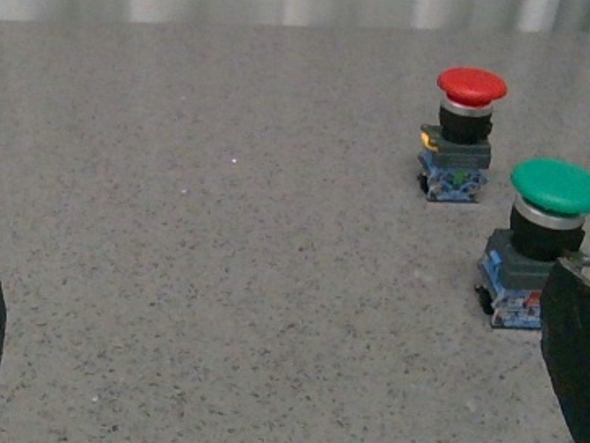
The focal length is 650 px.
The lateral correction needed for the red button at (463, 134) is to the right.
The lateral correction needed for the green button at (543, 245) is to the right.
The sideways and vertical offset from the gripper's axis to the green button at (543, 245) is 13.8 cm to the right and 10.2 cm down.
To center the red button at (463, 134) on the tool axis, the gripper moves 14.3 cm to the right and 10.8 cm down.
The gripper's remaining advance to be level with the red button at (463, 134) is 25.3 cm.
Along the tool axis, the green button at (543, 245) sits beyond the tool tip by 14.2 cm.
